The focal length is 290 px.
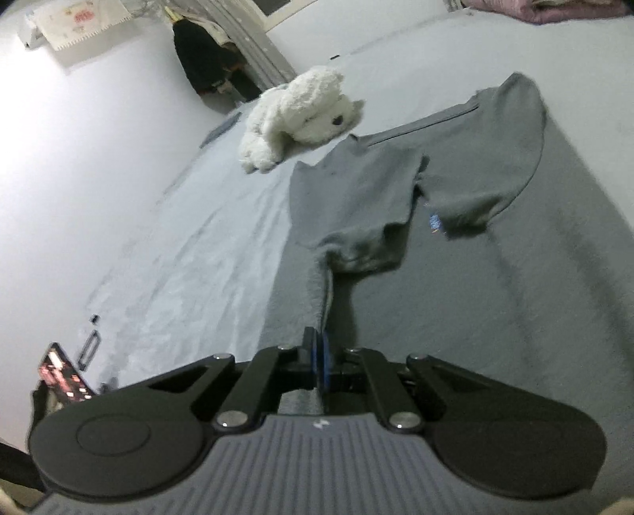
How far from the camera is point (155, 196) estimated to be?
1631mm

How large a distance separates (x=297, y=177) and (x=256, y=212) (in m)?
0.09

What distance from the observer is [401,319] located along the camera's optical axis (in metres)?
0.18

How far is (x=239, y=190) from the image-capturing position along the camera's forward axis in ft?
1.71

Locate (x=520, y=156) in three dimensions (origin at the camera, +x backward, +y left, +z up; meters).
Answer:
(-0.185, -0.163, 0.085)

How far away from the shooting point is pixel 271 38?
6.260 feet

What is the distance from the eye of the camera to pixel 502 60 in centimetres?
32.6

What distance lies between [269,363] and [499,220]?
169 mm

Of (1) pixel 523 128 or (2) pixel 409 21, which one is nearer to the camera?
(1) pixel 523 128

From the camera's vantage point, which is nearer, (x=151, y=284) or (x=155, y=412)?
(x=155, y=412)

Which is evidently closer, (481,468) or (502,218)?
(481,468)

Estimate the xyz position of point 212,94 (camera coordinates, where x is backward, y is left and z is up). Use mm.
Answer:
(-2079, 904, 1412)

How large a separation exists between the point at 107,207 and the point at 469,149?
177.1 cm

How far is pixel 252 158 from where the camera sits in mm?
508

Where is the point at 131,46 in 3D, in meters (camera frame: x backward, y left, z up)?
(-1.433, 1.432, 1.637)

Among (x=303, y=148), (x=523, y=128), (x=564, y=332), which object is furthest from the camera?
(x=303, y=148)

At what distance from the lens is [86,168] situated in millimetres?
1241

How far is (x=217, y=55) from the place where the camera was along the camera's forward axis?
1.76 m

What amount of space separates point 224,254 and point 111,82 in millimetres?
2019

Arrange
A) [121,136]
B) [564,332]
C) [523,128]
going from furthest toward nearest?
1. [121,136]
2. [523,128]
3. [564,332]

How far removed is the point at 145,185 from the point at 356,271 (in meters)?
1.82

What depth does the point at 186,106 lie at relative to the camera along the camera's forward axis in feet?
6.18

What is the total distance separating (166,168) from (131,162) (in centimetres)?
26.5
